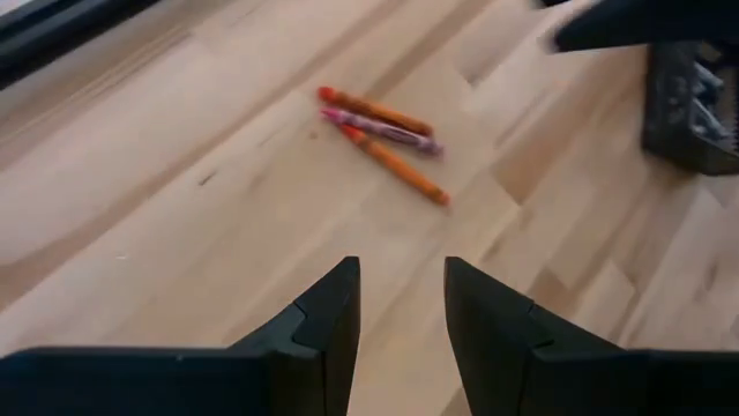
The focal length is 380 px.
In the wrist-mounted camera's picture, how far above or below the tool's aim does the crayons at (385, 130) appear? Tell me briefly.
Should be 0.019 m up.
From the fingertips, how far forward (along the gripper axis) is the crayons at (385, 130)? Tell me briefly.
0.173 m along the approach axis.
